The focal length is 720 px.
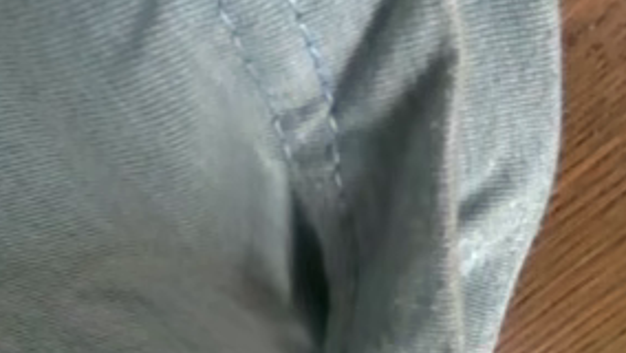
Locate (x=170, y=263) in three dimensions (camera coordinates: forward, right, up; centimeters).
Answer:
(8.3, -1.6, -1.0)

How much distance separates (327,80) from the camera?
0.068 m

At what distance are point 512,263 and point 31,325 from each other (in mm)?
59

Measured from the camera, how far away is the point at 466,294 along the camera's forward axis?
0.274 ft

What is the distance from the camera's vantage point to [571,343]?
92 millimetres

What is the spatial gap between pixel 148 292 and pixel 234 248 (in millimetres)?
13

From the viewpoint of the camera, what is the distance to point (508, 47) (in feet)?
0.219

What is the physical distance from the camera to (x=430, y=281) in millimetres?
80

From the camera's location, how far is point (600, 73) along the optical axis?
6.9cm

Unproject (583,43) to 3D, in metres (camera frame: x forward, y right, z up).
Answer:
(0.067, 0.026, 0.013)

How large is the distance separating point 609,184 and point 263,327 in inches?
1.71

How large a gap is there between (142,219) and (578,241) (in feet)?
0.162

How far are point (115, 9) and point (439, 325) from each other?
5.0cm

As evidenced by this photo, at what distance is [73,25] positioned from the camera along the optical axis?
0.219 ft

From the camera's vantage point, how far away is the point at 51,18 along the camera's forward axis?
67 millimetres

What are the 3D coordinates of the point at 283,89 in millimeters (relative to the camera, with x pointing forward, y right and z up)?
(69, -3, 8)

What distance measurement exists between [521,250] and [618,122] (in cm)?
1.8

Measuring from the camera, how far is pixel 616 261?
0.273 feet
